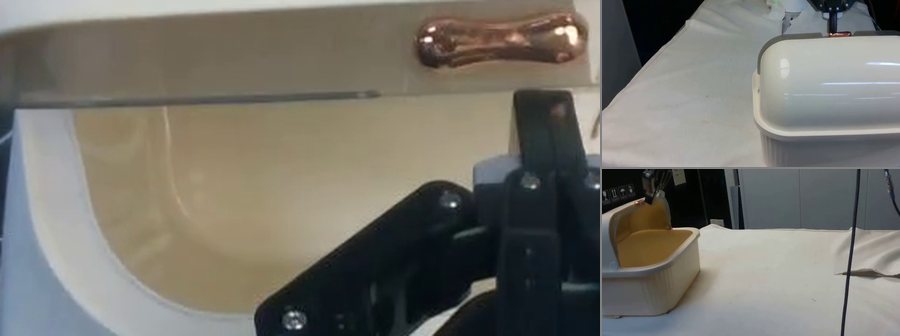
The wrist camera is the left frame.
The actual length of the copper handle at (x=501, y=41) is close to 5 cm.
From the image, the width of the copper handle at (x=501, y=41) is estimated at 1 cm.
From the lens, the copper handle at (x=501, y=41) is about 25 cm away.
